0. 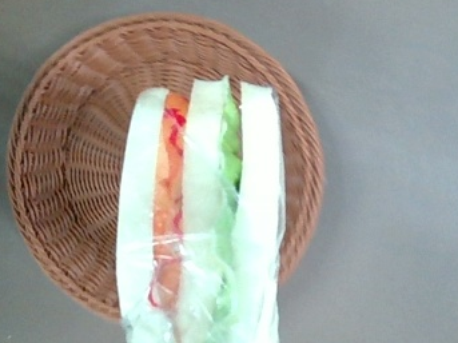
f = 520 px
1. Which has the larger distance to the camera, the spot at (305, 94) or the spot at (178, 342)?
Probably the spot at (305, 94).
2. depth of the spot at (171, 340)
The spot at (171, 340) sits about 13 centimeters away.
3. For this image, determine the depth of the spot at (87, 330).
Around 56 centimeters.
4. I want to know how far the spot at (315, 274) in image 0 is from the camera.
Estimated at 53 centimeters.
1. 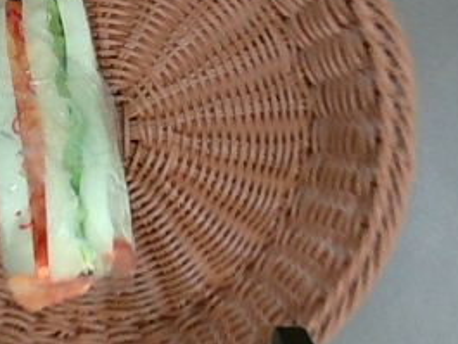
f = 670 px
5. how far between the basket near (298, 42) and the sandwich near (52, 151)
Approximately 15 centimeters.
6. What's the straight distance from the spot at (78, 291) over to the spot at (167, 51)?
Approximately 13 centimeters.
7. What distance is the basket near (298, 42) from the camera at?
Somewhere near 34 centimeters.
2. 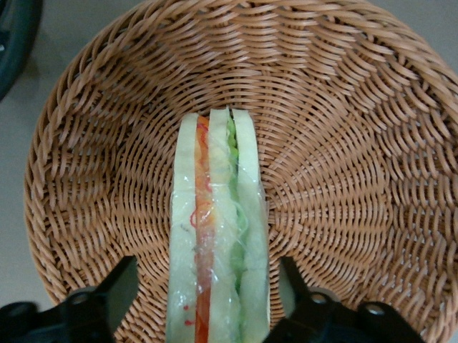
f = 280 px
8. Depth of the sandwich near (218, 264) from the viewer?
About 13 centimeters.
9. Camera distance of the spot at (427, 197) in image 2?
It's roughly 18 centimeters from the lens.
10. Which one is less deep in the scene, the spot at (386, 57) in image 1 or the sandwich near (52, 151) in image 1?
Closer: the sandwich near (52, 151) in image 1
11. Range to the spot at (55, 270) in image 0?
50 centimeters, roughly.
